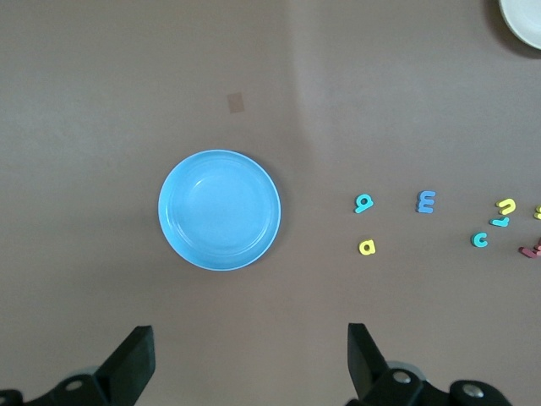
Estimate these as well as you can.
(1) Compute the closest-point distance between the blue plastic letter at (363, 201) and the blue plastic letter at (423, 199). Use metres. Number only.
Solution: 0.073
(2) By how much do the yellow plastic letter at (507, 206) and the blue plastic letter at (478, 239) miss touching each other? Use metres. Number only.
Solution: 0.039
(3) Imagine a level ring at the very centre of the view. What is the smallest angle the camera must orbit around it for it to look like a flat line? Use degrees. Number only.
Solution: 81
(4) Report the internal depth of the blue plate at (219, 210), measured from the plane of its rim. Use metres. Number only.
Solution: 0.020
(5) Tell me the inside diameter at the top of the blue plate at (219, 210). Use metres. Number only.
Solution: 0.187
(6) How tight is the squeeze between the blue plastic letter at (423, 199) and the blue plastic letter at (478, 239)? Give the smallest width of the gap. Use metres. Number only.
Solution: 0.081
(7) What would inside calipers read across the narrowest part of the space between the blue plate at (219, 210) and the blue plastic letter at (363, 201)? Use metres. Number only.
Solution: 0.126
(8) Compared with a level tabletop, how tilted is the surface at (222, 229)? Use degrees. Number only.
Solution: 0
